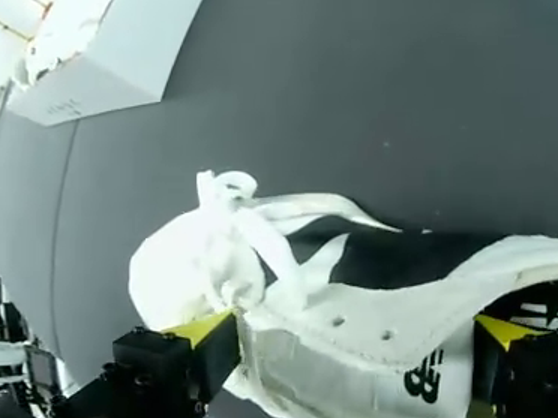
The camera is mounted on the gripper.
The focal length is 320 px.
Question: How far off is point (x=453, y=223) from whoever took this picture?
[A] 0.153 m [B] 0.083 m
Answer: A

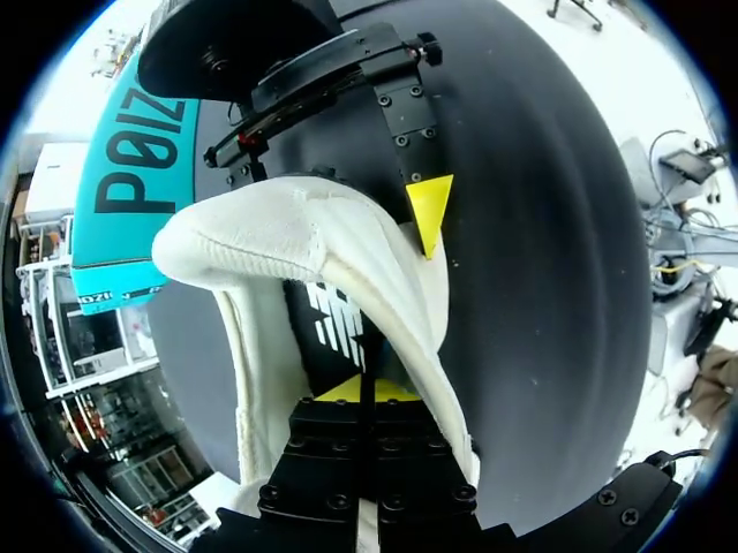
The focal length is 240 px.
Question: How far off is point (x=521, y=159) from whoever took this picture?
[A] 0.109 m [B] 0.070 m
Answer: A

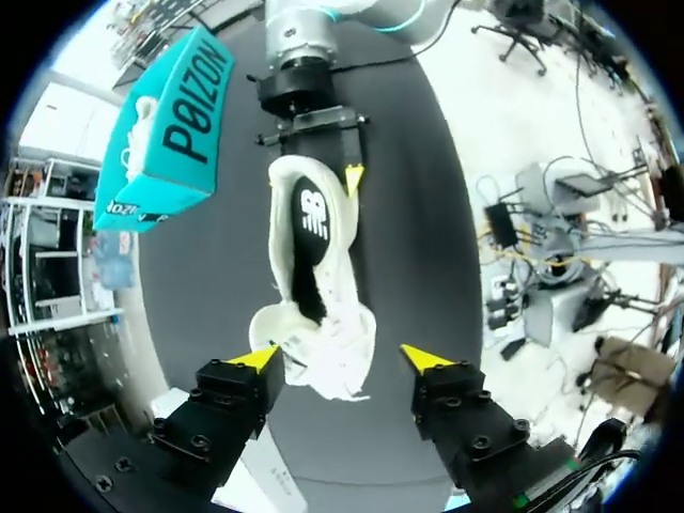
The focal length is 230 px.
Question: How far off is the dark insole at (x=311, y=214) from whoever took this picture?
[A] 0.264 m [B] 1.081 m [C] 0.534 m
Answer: A

